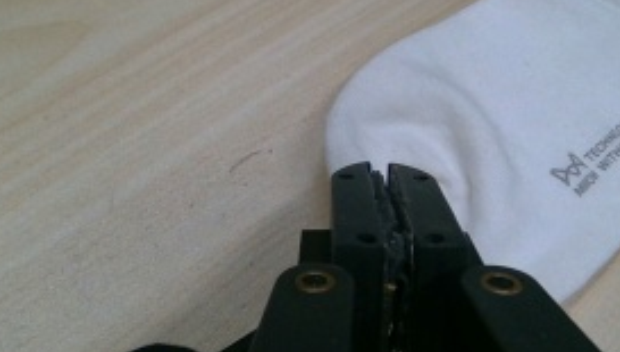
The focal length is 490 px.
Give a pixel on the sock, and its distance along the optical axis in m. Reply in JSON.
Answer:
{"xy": [559, 103], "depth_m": 0.145}

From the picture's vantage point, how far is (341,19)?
15.3cm

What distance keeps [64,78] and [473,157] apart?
108 mm

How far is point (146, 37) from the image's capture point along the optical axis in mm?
140

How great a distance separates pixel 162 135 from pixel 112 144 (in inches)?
0.47

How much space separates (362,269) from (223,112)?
72 mm

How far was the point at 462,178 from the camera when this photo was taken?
126 mm

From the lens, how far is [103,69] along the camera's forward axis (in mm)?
133

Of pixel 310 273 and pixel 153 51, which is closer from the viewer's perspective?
pixel 310 273

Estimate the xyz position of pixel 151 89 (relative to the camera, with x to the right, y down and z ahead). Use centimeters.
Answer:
(-4.1, -2.3, 13.2)

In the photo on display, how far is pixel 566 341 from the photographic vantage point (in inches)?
2.17

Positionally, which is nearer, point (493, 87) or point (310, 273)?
point (310, 273)

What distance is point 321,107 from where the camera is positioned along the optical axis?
13.6 cm

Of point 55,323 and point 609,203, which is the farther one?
point 609,203

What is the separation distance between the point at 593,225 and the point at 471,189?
0.036m

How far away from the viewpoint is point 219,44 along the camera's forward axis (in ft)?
0.466

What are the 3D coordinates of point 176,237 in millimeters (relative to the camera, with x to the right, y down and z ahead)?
(-30, 14, 114)

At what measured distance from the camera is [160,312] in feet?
0.345
